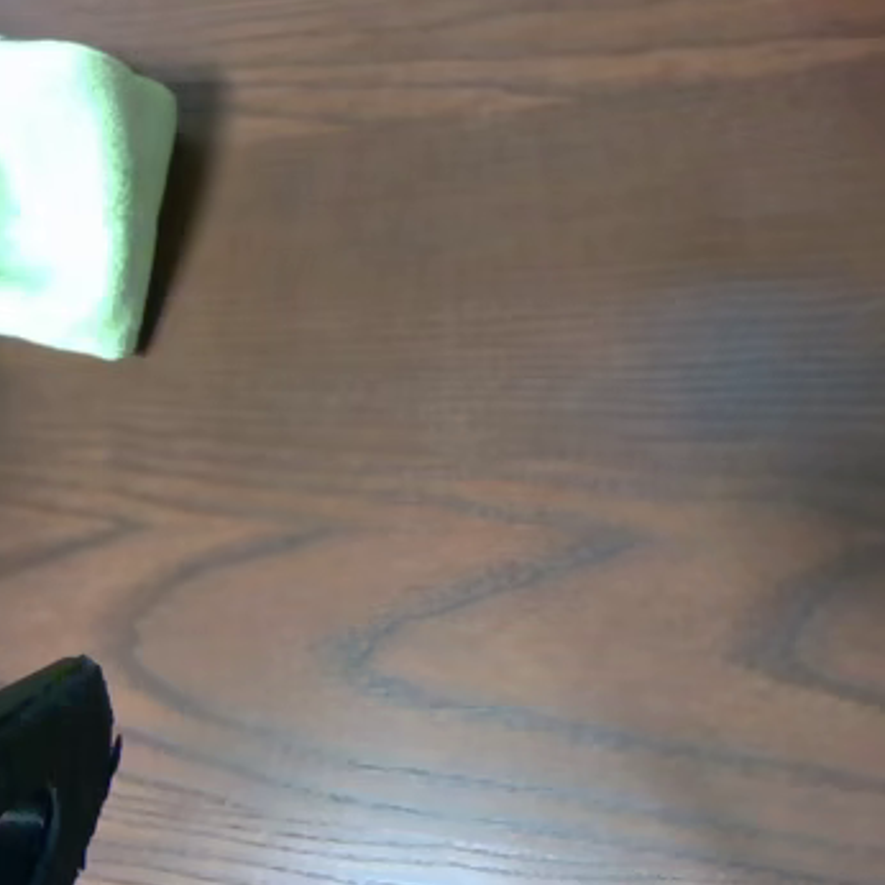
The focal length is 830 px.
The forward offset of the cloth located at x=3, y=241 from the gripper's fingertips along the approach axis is 11.2 inches.
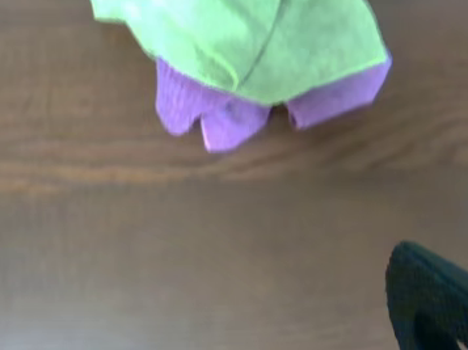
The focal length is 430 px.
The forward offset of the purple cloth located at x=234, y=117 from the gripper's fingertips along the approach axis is 10.9 inches.
